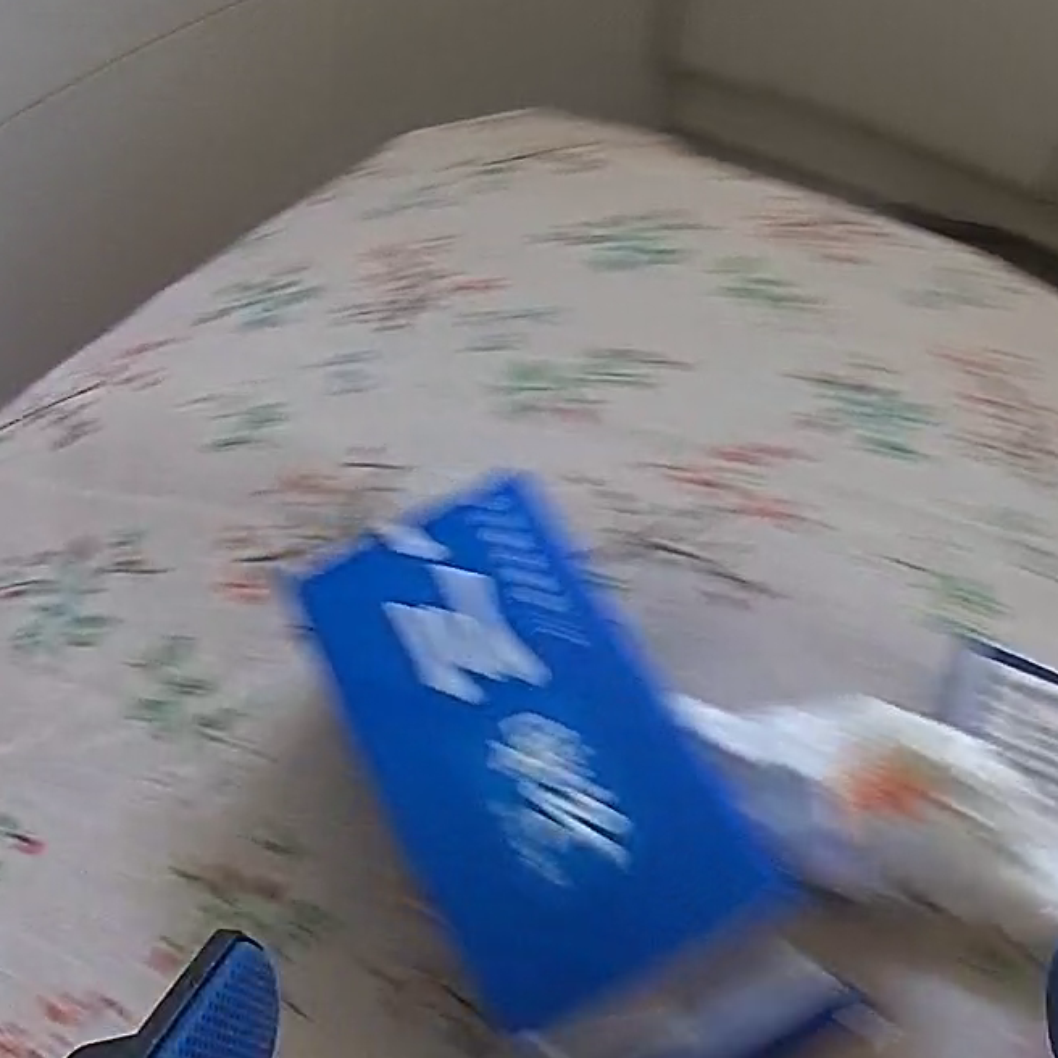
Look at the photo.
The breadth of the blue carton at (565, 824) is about two inches.
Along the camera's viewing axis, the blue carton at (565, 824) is seven inches out.
